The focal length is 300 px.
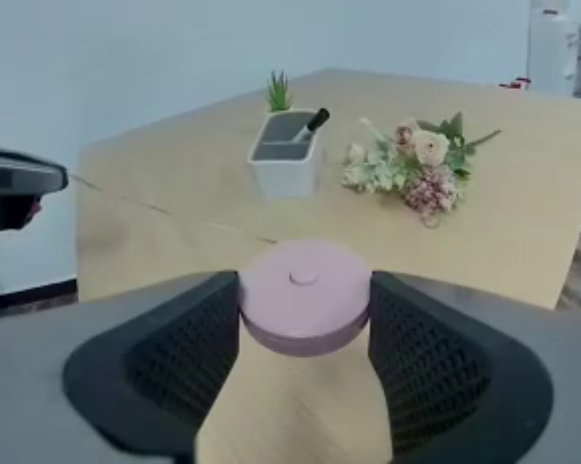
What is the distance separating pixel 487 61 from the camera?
1545 mm

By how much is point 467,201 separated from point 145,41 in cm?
113.3

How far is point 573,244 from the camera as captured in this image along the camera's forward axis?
271mm

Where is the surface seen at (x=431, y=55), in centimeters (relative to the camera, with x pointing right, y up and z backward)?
(79.0, 92.5, -136.1)

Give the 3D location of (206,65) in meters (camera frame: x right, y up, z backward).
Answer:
(-0.339, 0.621, -1.021)

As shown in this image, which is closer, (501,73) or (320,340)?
(320,340)

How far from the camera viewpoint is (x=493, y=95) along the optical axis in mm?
629

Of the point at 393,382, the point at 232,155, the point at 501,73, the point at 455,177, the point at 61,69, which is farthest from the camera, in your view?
the point at 501,73

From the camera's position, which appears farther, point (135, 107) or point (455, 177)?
point (135, 107)

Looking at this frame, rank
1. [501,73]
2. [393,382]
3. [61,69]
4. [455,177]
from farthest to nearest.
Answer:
1. [501,73]
2. [61,69]
3. [455,177]
4. [393,382]

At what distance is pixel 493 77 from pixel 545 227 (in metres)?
2.011

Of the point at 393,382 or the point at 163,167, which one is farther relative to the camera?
the point at 163,167

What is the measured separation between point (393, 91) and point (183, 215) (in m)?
0.668

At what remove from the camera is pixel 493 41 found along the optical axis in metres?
1.476

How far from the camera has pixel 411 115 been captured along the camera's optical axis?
61.1 cm

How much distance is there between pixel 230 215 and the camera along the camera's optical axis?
43.5 cm

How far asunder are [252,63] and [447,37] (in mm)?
1163

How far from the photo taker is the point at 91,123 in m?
1.000

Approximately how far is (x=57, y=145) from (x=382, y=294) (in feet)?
4.388

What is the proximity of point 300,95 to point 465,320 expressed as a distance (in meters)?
0.906

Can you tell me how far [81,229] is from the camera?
0.452m

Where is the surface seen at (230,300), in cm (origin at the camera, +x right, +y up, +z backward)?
(-2.3, -2.7, -12.1)

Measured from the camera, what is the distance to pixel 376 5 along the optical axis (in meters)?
1.097
